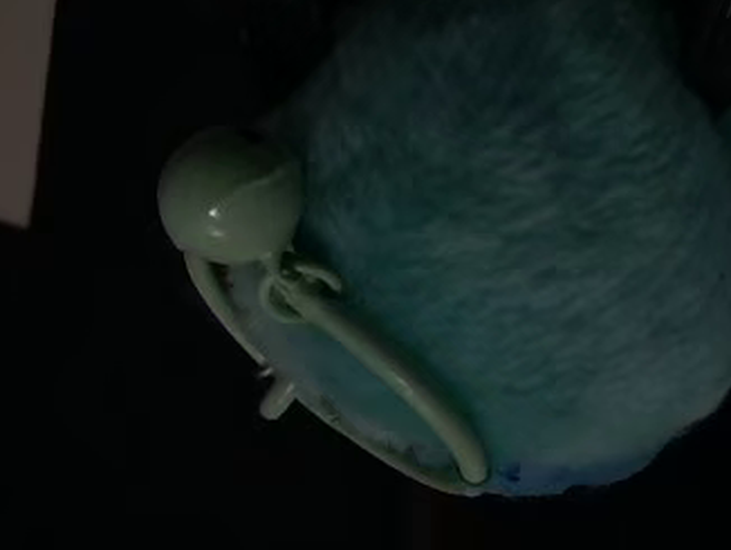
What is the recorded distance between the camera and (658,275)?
0.287 feet

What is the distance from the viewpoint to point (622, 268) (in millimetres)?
85

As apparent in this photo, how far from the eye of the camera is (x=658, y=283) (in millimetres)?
88

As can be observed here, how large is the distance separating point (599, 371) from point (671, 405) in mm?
13

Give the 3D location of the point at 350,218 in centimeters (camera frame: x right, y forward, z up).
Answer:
(-0.1, 8.2, 0.5)

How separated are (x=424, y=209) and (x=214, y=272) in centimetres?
2.7

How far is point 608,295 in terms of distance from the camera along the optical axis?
0.281 ft

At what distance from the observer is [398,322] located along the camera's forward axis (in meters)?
0.085

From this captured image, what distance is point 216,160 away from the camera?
3.16 inches

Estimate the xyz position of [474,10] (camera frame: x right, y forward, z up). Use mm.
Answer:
(9, 77, 23)

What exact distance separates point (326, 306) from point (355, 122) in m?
0.018

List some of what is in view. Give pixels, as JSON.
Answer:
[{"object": "teal plush keyring", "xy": [532, 283]}]

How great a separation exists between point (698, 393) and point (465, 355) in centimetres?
3.1

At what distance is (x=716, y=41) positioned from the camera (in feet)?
0.256

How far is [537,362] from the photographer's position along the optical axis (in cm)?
8.8
